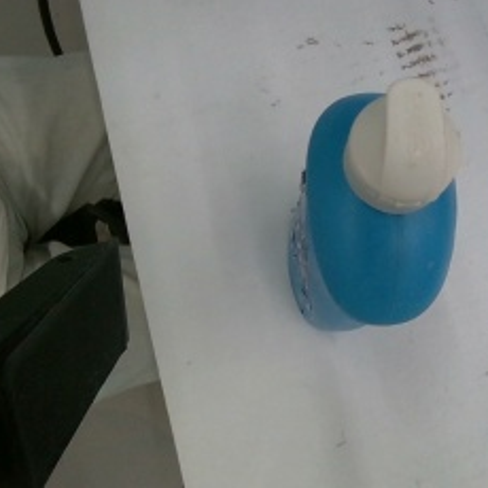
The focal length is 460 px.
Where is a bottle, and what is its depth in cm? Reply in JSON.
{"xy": [374, 225], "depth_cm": 14.5}
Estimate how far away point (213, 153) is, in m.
0.33
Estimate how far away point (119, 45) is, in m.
0.35
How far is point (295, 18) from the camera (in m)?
0.36
